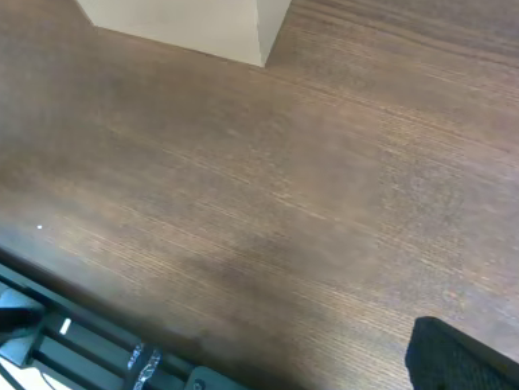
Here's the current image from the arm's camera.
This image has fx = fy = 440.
Query: To line the hand up with the box @ <219, 19>, how far left or right, and how far up or down?
Result: It needs 13 millimeters to the right and 37 millimeters up.
Query: How far away along the pointing direction is the box @ <219, 19> from the gripper fingertips?
Result: The box @ <219, 19> is 320 millimeters ahead.
